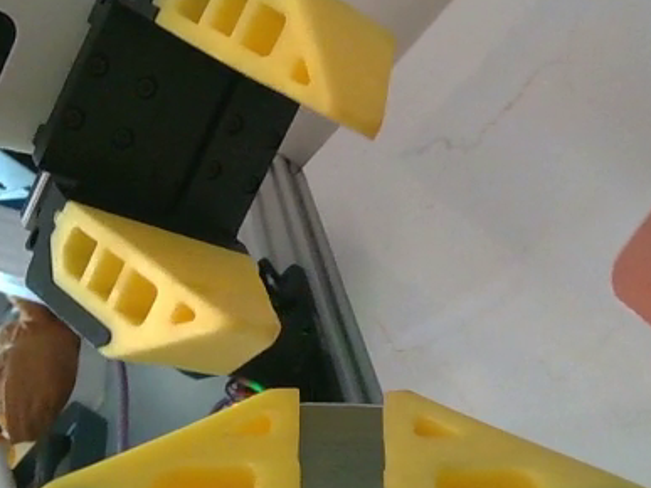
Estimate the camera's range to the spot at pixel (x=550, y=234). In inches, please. 16.0 inches
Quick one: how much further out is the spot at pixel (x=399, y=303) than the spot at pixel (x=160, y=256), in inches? 12.8 inches
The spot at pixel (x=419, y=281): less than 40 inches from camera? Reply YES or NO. YES
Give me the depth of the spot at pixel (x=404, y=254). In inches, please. 20.1 inches
